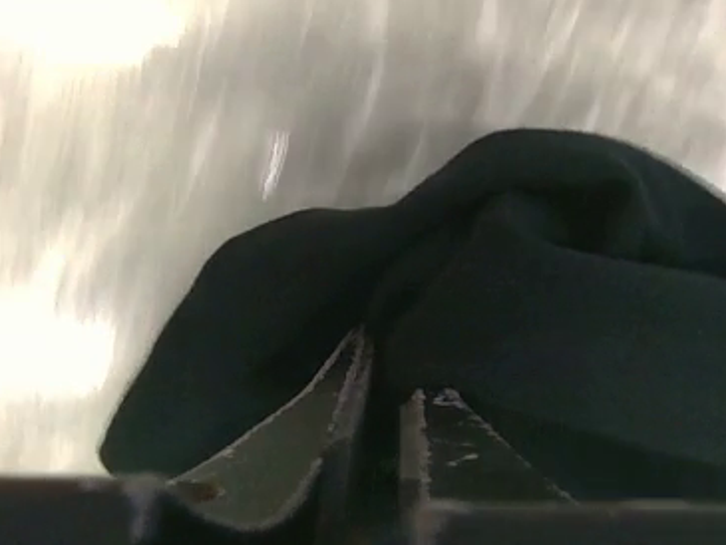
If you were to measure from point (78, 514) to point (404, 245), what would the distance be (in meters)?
0.158

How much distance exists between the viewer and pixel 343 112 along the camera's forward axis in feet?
0.710

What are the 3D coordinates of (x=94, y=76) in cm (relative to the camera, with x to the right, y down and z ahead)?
(-6.8, -5.0, 20.2)

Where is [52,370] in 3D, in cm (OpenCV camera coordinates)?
(-8.4, 2.7, 21.8)

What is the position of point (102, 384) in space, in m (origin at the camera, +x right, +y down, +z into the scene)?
(-0.072, 0.031, 0.222)

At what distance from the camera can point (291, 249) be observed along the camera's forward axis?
0.641ft

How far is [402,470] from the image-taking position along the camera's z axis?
0.085 metres

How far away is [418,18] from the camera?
214 millimetres

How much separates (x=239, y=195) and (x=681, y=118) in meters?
0.137

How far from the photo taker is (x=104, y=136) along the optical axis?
8.13 inches

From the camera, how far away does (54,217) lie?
209 mm

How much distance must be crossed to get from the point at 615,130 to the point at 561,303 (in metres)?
0.072

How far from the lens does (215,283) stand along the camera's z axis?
0.202 meters

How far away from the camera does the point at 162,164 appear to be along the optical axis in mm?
211

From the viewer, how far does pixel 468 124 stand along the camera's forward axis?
224 mm

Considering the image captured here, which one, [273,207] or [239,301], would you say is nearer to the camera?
[239,301]

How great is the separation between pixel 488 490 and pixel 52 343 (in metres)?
0.169

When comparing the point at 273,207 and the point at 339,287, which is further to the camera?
the point at 273,207

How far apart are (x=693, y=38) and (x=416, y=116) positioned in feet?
0.298

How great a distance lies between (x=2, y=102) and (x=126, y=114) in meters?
0.029

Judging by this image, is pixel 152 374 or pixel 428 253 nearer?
pixel 428 253
